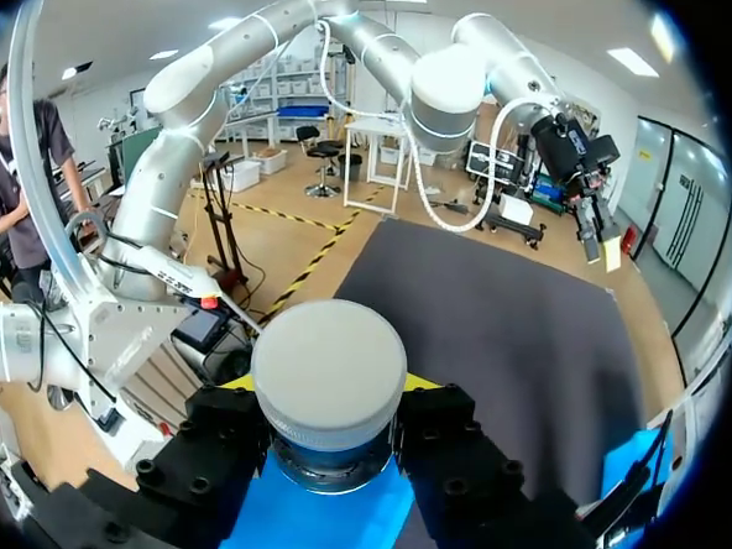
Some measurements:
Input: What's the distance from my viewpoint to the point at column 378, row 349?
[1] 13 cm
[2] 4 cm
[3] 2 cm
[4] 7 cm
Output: 4
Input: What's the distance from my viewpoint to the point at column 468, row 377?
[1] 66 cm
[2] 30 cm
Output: 2
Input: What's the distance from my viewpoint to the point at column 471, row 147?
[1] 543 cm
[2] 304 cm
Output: 2
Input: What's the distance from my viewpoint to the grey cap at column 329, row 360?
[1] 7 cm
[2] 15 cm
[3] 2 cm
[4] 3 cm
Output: 1
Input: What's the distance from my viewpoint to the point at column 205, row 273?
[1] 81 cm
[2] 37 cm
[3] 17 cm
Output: 2
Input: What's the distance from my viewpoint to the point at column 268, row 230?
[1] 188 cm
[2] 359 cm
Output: 1
